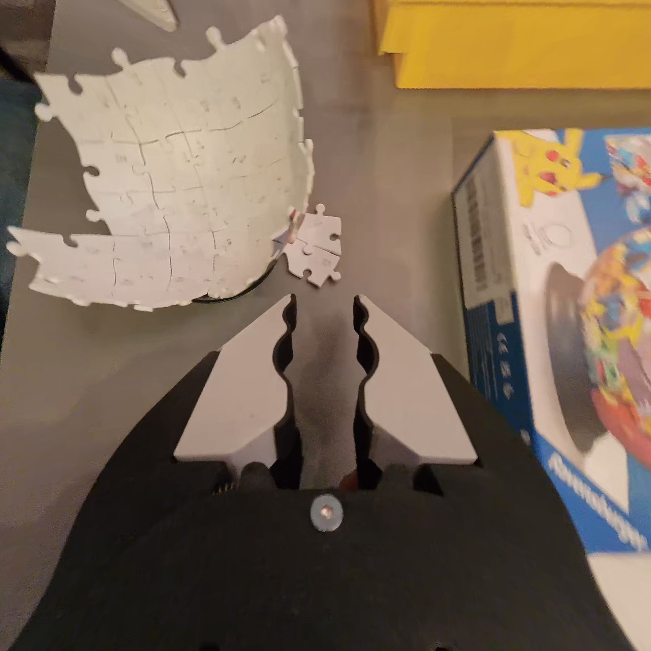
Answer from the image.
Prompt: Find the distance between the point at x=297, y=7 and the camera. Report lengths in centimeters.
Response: Approximately 20.3 centimeters

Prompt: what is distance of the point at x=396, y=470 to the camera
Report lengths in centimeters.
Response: Approximately 5.9 centimeters

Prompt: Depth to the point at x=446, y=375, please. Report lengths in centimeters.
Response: Approximately 8.5 centimeters

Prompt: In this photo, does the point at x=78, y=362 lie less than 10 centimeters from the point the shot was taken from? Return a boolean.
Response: False

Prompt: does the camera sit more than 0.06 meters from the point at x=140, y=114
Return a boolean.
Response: True

